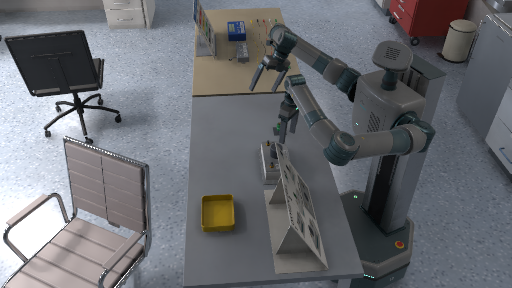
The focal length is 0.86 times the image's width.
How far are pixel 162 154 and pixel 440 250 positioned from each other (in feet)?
6.737

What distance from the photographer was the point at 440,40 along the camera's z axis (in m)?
4.882

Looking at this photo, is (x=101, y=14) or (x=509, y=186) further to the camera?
(x=101, y=14)

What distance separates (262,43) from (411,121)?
1.441m

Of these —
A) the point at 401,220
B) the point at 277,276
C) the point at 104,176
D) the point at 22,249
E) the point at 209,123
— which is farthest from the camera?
the point at 22,249

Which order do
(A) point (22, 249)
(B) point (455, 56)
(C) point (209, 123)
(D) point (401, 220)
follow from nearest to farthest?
(C) point (209, 123)
(D) point (401, 220)
(A) point (22, 249)
(B) point (455, 56)

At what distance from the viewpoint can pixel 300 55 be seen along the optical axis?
2.176 m

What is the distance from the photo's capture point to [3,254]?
2666 millimetres

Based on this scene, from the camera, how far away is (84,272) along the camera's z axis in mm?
2036

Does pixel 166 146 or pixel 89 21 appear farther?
pixel 89 21

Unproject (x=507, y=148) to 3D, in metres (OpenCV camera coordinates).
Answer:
(1.754, 0.031, 3.069)

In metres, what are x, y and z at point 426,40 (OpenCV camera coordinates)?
(1.891, -1.148, 4.881)

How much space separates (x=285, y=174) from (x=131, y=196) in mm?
802

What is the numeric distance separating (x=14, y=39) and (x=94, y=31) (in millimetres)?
2336

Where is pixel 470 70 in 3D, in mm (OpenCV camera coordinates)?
(1755, -601, 3600)

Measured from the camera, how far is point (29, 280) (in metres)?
2.002

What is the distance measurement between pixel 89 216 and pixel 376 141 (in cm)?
207.2

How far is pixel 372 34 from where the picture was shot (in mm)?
4995

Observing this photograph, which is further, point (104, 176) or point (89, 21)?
point (89, 21)

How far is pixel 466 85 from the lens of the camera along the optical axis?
144.54 inches

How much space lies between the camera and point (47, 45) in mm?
2890

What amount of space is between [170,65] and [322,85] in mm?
1537

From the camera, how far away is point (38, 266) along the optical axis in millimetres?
2060
